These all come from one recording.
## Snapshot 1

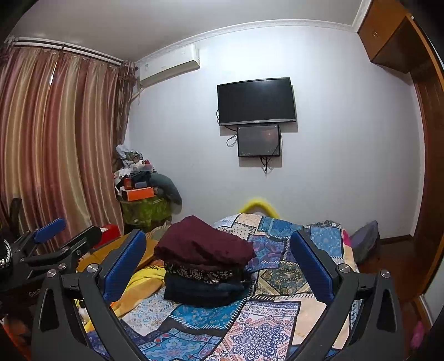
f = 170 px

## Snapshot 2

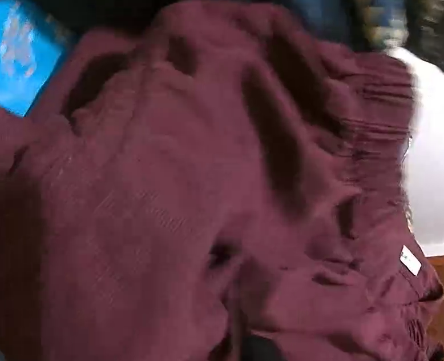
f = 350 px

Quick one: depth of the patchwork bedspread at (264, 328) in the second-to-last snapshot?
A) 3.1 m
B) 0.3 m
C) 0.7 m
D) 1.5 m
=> B
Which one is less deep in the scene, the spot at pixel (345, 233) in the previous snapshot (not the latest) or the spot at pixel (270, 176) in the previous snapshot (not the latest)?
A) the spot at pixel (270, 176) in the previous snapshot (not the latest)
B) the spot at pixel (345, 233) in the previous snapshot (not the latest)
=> B
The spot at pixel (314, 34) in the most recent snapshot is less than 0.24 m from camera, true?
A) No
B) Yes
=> B
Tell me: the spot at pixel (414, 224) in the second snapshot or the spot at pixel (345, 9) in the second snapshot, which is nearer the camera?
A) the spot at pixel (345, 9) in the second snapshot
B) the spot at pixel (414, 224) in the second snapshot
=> A
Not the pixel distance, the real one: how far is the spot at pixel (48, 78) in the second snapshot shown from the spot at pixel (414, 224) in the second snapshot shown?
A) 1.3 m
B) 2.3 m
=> B
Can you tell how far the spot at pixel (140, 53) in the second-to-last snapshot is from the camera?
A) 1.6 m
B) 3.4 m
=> A
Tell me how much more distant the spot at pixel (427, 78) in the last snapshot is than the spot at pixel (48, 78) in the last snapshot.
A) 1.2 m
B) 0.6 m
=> A
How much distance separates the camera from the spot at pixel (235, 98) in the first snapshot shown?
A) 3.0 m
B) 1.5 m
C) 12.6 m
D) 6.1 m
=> B
